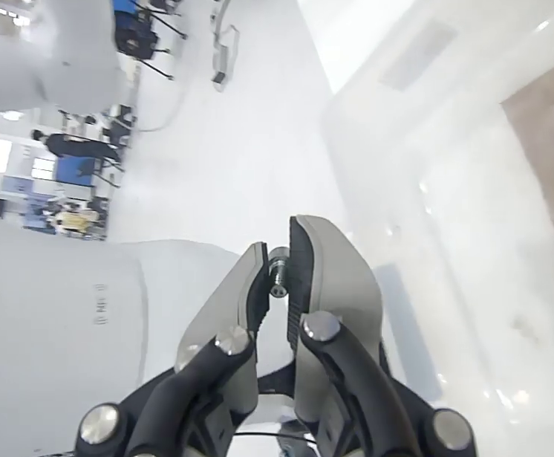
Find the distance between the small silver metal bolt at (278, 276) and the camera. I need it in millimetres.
119
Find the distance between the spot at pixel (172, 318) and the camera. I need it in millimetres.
355
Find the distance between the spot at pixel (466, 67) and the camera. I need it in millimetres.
309
